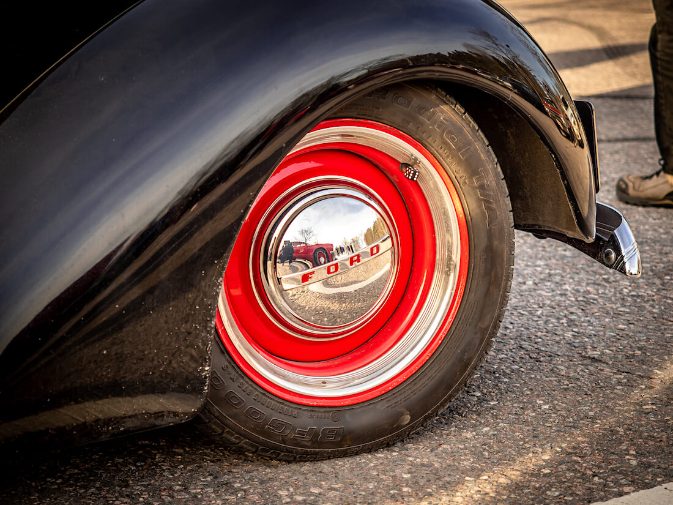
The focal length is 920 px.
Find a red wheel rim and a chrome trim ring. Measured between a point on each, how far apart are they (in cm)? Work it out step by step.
Red wheel rim: pixel (406, 285), depth: about 140.7 cm
Chrome trim ring: pixel (429, 307), depth: about 137.1 cm
Gap in the image plane: about 4.3 cm
Depth gap = 140.7 - 137.1 = 3.6 cm
Total distance = sqrt(gap in the image plane^2 + depth gap^2) = sqrt(4.3^2 + 3.6^2) = 5.6 cm
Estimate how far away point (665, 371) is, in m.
1.534
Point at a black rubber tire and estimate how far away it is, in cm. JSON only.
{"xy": [462, 340], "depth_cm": 134.6}
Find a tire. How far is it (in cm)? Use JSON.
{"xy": [414, 300], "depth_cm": 139.3}
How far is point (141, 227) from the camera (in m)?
1.111
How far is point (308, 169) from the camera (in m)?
1.319
